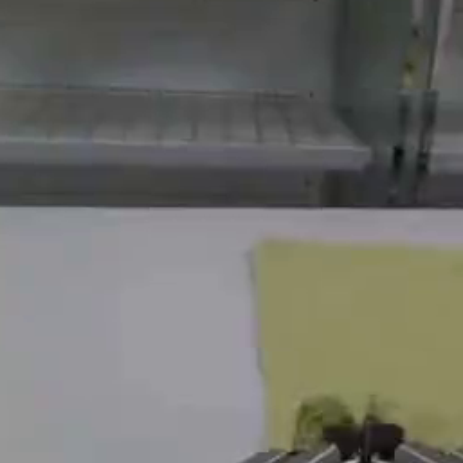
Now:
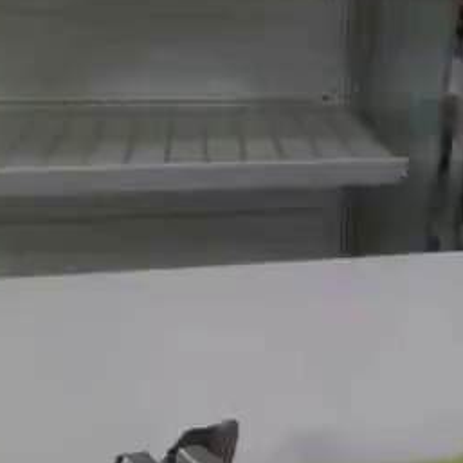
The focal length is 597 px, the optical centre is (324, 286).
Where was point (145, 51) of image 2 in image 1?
[148, 44]
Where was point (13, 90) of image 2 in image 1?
[28, 74]
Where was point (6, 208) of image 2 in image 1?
[16, 180]
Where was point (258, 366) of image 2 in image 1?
[182, 270]
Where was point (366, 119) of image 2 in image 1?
[345, 114]
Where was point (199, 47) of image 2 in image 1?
[197, 43]
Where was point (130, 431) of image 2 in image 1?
[78, 300]
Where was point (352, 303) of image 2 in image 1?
[268, 237]
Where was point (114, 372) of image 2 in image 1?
[73, 267]
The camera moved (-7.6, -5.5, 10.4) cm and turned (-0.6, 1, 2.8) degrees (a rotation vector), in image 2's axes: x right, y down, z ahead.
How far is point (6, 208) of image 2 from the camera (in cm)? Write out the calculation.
Same point in image 1: (16, 180)
Lens distortion: small
Corrected for the turn = (16, 180) rotated by (0.6, -1, -2.8) degrees = (-3, 188)
Disparity in y = 188 - 208 = -20 px
Pixels from centre = 188 - 286 = -98 px
Depth = (focal length * move down - pixels from centre * move ahead) / disparity = (597 * (-5.5) - (-98) * 10.4) / (-20) = (-3283.5 - (-1019.2)) / (-20) = -2264.3 / (-20) = 113.2 cm
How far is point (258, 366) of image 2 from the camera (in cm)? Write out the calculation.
Same point in image 1: (182, 270)
Lens distortion: small
Corrected for the turn = (182, 270) rotated by (0.6, -1, -2.8) degrees = (170, 271)
Disparity in y = 271 - 366 = -95 px
Pixels from centre = 271 - 286 = -15 px
Depth = (focal length * move down - pixels from centre * move ahead) / disparity = (597 * (-5.5) - (-15) * 10.4) / (-95) = (-3283.5 - (-156)) / (-95) = -3127.5 / (-95) = 32.9 cm
